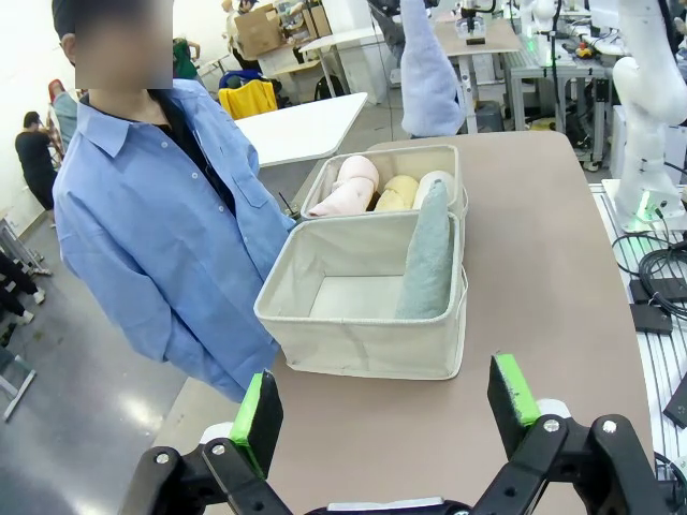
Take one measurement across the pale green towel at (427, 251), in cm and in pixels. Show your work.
Actual span ≈ 6.2 cm
Edge pixels: (408, 247), (451, 256)
Span in the image = √((451 − 408)² + (256 − 247)²) = 44 px
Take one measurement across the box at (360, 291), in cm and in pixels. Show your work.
Actual span ≈ 25.7 cm
Edge pixels: (357, 375), (364, 217)
Span in the image = √((364 − 357)² + (375 − 217)²) = 158 px
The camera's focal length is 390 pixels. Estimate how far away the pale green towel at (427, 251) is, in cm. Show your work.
Distance from the camera = focal length × actual span ÷ span in the image = 390 × 6.2 ÷ 44 = 55.0 cm
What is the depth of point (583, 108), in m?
2.285
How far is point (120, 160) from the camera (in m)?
0.544
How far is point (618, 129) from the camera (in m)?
1.766
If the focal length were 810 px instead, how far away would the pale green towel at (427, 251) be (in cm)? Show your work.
Distance from the camera = focal length × actual span ÷ span in the image = 810 × 6.2 ÷ 44 = 114.1 cm
